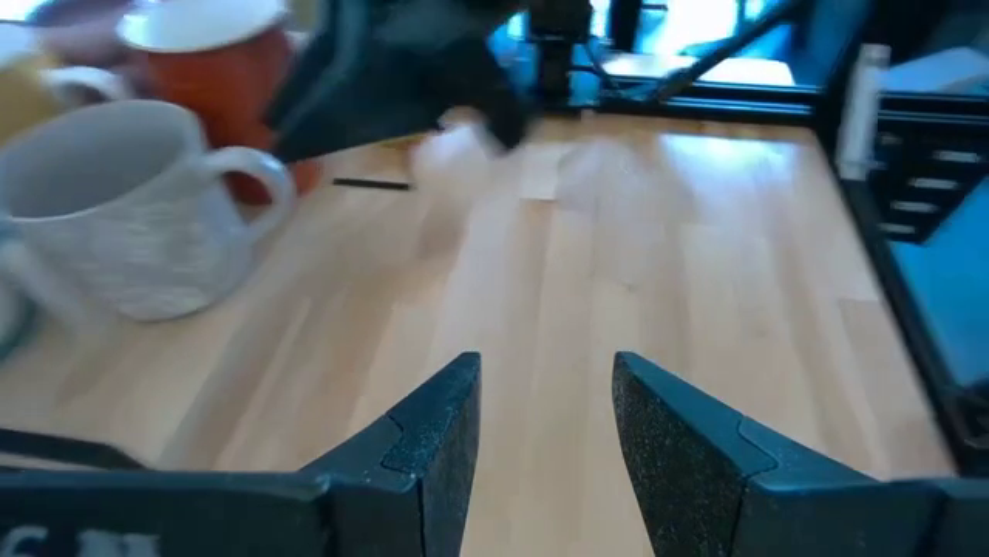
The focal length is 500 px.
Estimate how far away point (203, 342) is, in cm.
47.3
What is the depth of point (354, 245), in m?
0.552
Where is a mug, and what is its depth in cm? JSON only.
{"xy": [118, 206], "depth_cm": 25.2}
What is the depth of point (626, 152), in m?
0.652
